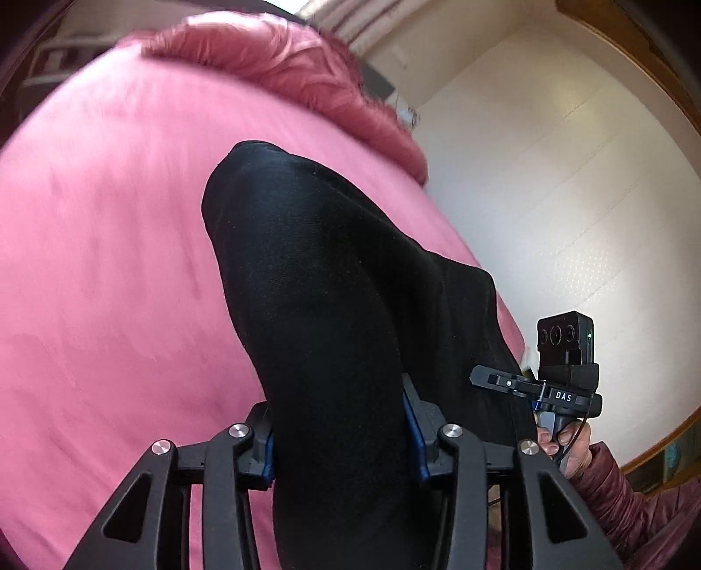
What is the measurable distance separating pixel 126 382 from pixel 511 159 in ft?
7.208

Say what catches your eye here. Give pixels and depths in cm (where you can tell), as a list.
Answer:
- smooth pink bed sheet (110, 263)
- fluffy pink blanket (281, 66)
- soft black cloth pants (333, 307): 9.3 cm
- pale floor (548, 176): 128.9 cm

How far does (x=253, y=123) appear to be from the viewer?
457 millimetres

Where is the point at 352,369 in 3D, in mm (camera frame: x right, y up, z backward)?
(3, -22, -89)

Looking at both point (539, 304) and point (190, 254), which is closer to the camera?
point (190, 254)

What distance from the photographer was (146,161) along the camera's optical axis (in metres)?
0.226

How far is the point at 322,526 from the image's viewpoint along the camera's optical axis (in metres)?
0.070

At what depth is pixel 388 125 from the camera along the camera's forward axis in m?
1.072

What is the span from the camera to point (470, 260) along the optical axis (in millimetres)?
1122

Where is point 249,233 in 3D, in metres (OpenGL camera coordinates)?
(-0.037, 0.028, -0.097)

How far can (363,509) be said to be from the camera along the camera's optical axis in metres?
0.075

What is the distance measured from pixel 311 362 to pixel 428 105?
263.0 centimetres

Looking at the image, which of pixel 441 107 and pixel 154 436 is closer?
pixel 154 436

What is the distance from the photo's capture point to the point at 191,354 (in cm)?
17.7

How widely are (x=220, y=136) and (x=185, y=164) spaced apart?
0.134 meters

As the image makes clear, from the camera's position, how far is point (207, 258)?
230 millimetres

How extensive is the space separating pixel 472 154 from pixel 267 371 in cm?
219.9
